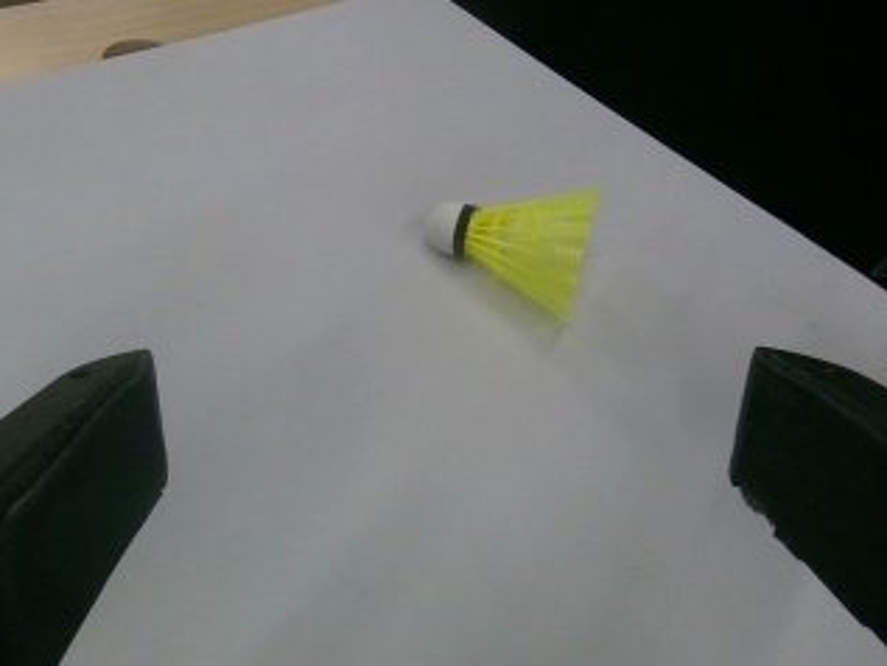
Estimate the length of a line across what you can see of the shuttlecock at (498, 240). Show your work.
Real size ≈ 7.9 cm
Edge pixels: (425, 224), (583, 260)
Size in pixels = √((583 − 425)² + (260 − 224)²) = 162 px
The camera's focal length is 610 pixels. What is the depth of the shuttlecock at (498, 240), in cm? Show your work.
Depth = focal length × real size ÷ size in pixels = 610 × 7.9 ÷ 162 = 29.7 cm
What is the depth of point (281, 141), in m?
0.337
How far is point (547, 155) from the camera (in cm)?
39.4
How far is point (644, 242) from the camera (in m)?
0.364
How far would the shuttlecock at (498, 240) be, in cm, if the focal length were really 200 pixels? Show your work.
Depth = focal length × real size ÷ size in pixels = 200 × 7.9 ÷ 162 = 9.8 cm
